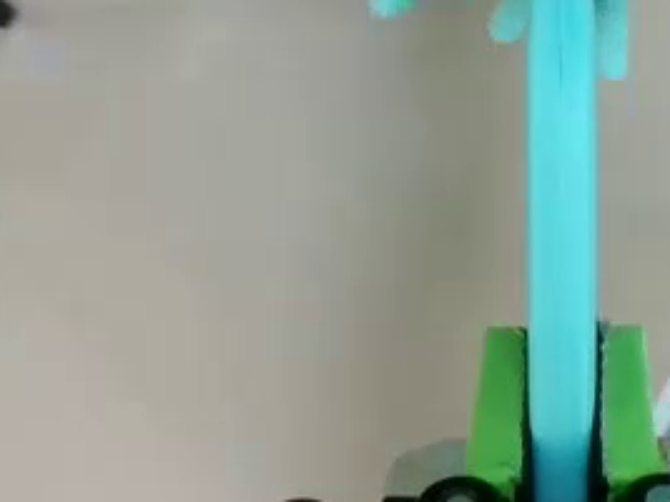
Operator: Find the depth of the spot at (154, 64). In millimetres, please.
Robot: 436
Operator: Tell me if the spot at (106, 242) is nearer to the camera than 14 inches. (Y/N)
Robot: N
